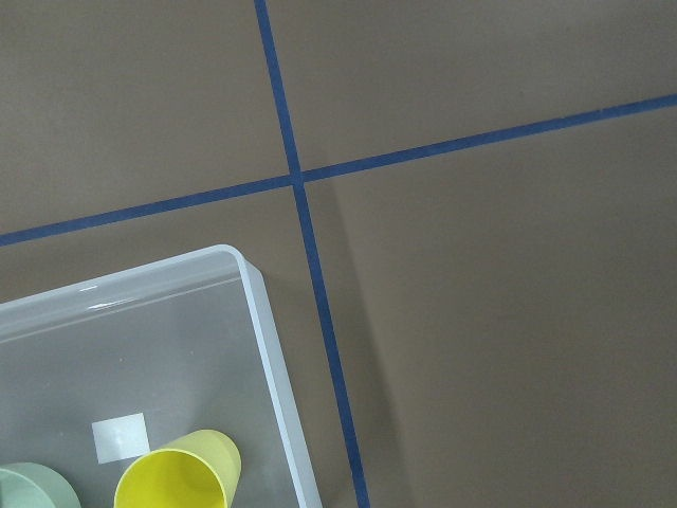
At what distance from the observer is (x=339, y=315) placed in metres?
0.414

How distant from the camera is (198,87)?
1.412ft

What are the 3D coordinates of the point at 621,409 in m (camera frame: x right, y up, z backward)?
(0.231, -0.124, -0.401)

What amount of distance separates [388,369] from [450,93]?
241mm

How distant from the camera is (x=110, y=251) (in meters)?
0.424

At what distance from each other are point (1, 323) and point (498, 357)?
419 mm

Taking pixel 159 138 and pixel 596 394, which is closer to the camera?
pixel 596 394

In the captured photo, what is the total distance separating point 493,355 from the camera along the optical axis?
0.408 m

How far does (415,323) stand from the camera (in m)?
0.412

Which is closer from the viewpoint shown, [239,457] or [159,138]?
[239,457]

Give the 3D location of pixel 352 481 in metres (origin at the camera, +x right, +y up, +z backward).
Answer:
(0.011, -0.185, -0.405)

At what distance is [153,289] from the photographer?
42.1 centimetres

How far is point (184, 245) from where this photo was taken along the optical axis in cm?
42.3

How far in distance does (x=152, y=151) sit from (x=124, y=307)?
0.137m

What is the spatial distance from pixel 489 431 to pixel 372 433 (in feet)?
0.313

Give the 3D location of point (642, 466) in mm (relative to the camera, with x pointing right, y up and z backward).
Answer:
(247, -170, -397)

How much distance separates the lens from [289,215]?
1.382ft

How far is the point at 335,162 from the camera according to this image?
42.2cm

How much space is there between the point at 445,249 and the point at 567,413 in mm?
166

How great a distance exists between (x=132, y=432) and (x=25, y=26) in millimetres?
372
